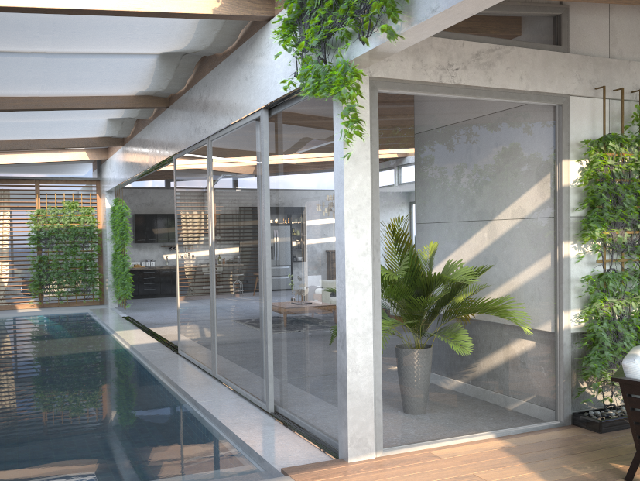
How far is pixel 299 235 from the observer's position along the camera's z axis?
5657 millimetres

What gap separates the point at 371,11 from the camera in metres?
3.87

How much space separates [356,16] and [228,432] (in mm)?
3442

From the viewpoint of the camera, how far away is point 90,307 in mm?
16328

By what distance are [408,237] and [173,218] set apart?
14.9m

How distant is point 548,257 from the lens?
5.48 meters

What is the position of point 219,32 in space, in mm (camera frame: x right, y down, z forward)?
(-957, -1978, 6588)

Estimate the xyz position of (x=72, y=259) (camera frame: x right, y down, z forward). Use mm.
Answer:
(-6026, 454, 16657)

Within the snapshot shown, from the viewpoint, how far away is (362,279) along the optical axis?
4729 mm

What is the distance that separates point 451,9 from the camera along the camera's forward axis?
3.56m

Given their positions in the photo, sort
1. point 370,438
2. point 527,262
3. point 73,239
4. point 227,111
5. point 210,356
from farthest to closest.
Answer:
point 73,239
point 210,356
point 227,111
point 527,262
point 370,438

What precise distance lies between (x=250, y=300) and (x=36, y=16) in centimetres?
307

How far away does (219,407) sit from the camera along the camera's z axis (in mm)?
6394

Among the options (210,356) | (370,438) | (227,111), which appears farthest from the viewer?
(210,356)

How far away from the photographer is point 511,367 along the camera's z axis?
5.33 m

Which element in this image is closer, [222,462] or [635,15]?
[222,462]

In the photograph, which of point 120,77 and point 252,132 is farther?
point 120,77

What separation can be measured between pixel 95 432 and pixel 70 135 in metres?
7.79

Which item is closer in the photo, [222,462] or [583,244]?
[222,462]

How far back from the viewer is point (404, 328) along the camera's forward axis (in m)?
4.93

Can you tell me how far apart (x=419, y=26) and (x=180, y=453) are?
3535mm

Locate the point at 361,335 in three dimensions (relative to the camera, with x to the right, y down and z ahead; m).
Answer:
(0.28, 0.66, 4.72)

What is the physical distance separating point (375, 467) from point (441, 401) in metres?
0.79
